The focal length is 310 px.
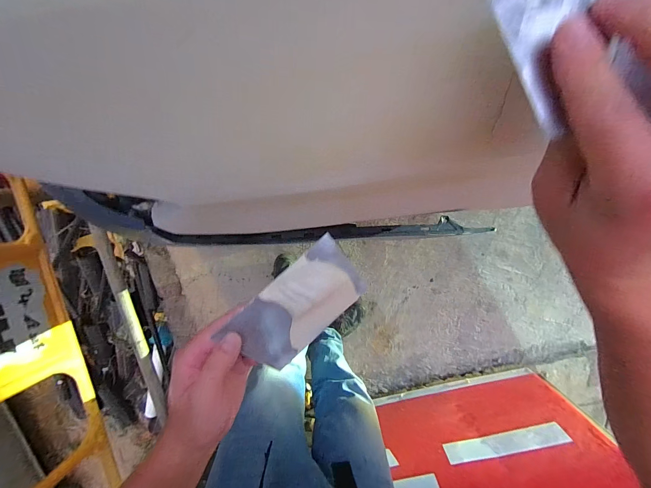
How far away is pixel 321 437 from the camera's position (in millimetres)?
671

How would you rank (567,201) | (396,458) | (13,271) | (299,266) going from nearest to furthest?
(567,201)
(299,266)
(13,271)
(396,458)

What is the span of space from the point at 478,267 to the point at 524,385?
461mm

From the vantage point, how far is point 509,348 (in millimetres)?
1326

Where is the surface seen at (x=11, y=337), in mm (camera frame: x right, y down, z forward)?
(-741, 220, 726)

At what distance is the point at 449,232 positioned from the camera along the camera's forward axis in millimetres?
615

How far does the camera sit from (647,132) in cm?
13.1

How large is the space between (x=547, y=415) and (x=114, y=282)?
1.529 meters

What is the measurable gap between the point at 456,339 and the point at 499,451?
0.460 m

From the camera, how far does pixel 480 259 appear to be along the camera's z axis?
126.6 centimetres

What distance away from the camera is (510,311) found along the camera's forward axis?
1295 mm

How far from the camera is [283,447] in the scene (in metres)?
0.578

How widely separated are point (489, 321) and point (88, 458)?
1431 millimetres

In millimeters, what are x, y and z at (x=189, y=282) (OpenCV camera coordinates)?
(-588, 168, 1329)

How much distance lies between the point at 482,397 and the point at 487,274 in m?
0.472

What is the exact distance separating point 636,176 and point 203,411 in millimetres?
314

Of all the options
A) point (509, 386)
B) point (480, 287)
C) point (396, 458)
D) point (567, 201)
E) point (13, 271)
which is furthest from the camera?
point (480, 287)

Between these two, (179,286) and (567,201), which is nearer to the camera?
(567,201)

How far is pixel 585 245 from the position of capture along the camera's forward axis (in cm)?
19.2

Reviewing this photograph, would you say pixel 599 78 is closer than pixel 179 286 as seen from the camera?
Yes

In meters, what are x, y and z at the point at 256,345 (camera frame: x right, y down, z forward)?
(-0.066, 0.097, 0.292)

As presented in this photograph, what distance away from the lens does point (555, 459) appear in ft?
2.797

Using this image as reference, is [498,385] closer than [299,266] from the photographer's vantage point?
No
